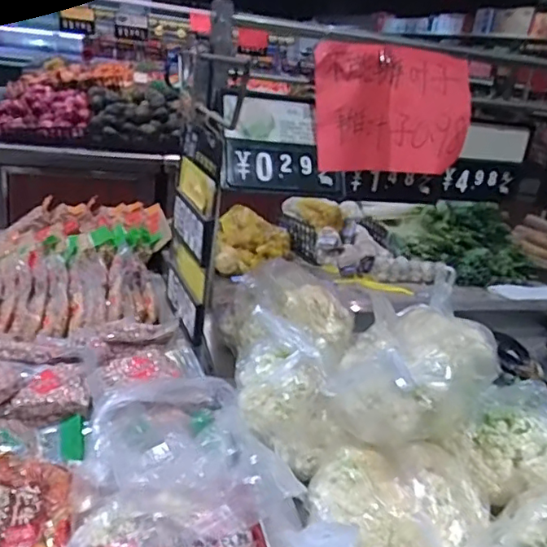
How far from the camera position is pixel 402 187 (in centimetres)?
109.1

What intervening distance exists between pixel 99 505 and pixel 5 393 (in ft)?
0.812

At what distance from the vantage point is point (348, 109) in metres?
0.964

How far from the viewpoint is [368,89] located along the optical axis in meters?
0.973

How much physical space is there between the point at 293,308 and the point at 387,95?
395mm

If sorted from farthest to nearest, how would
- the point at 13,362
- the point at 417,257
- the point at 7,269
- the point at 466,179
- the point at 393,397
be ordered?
the point at 417,257
the point at 7,269
the point at 466,179
the point at 13,362
the point at 393,397

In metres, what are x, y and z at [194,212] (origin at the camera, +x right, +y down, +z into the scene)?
(-0.121, -0.093, 0.894)

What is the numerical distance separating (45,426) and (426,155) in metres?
0.745

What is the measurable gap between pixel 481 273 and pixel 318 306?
0.820 meters

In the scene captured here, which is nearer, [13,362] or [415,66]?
[13,362]

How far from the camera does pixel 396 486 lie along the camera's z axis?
66.4 cm

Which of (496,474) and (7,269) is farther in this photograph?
(7,269)

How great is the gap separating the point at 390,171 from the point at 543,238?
1231 millimetres

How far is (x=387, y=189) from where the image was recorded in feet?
3.539

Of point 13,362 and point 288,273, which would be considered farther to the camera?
point 288,273

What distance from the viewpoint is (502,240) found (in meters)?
1.813

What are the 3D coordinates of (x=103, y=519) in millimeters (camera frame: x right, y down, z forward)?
(-192, 279, 663)

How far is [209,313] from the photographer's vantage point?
1059 mm

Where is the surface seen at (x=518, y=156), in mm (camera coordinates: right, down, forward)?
(522, -249, 1248)

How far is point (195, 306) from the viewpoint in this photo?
0.909 meters

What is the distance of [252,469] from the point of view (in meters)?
0.692

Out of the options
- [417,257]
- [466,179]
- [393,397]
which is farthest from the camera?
[417,257]

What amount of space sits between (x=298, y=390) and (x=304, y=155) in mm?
391
